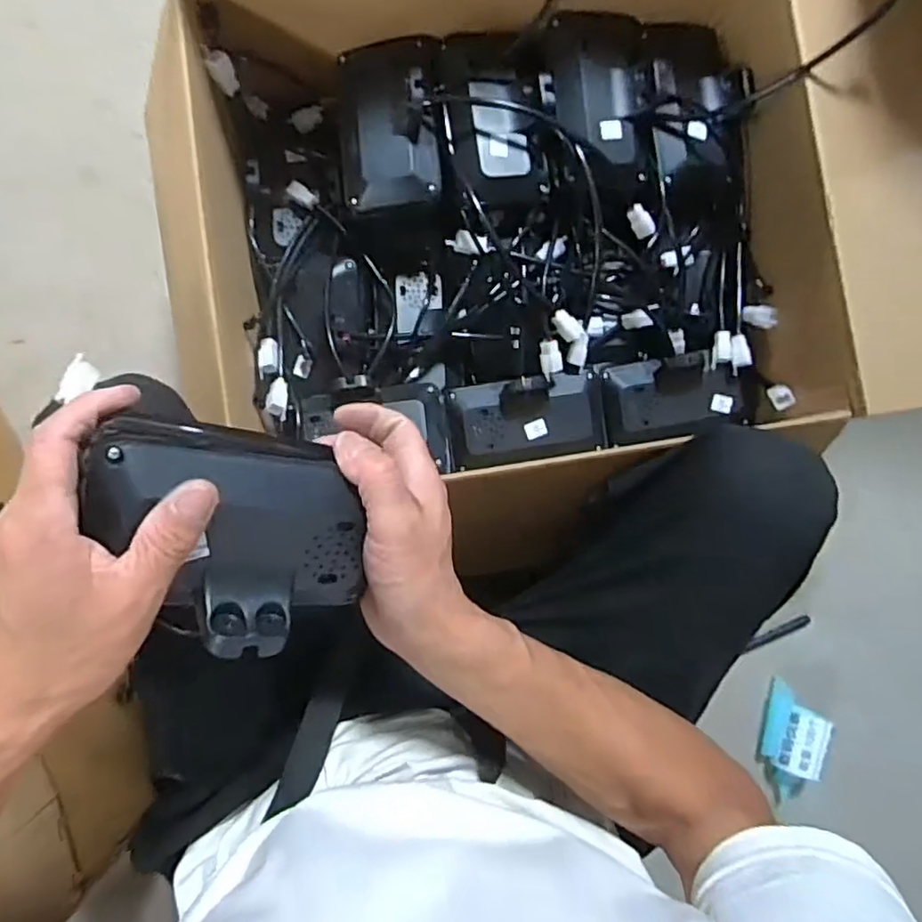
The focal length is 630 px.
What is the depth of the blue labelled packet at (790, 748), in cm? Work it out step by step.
Opposite edges: (796, 698), (775, 803)
Real size: about 14.8 cm
Size in the image = sqrt((796 - 775)^2 + (803 - 698)^2) = 107 px
Distance from the camera = focal length * real size / size in the image = 630 * 14.8 / 107 = 87.1 cm
